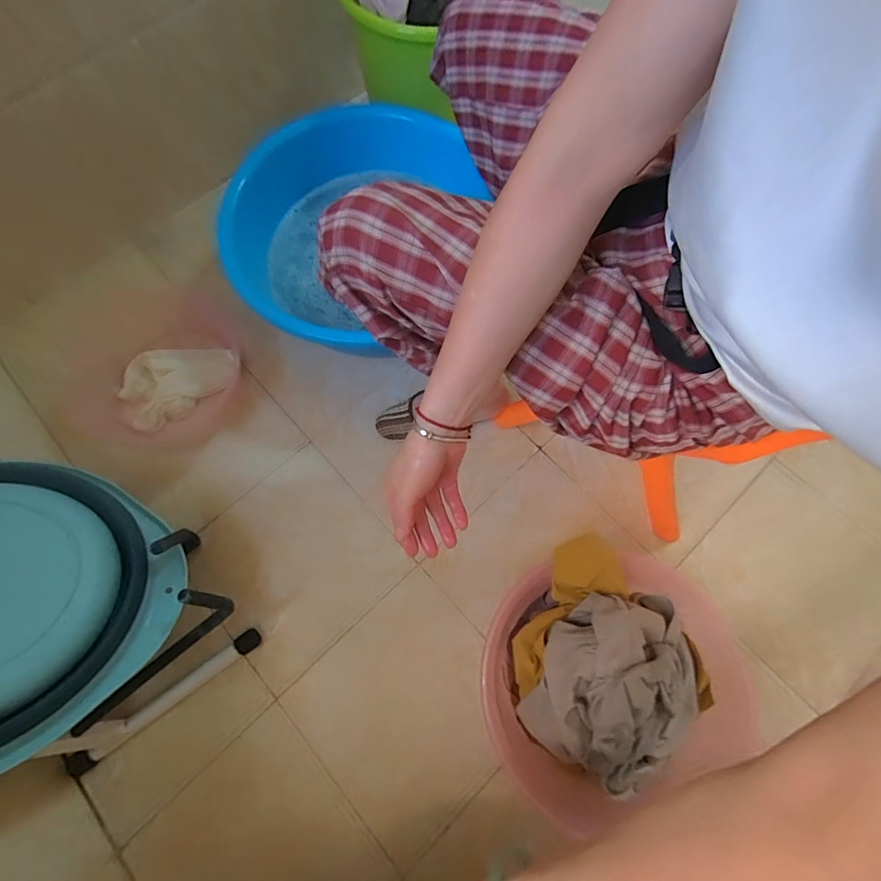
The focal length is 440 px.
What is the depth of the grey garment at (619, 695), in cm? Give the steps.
Edge pixels: (666, 597), (565, 763)
Actual size ≈ 25.5 cm
Size in pixels = √((666 − 565)² + (763 − 597)²) = 194 px
Distance from the camera = focal length × actual size / size in pixels = 440 × 25.5 / 194 = 57.8 cm
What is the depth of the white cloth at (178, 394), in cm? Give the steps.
Edge pixels: (122, 414), (238, 354)
Actual size ≈ 24.3 cm
Size in pixels = √((238 − 122)² + (414 − 354)²) = 131 px
Distance from the camera = focal length × actual size / size in pixels = 440 × 24.3 / 131 = 81.6 cm
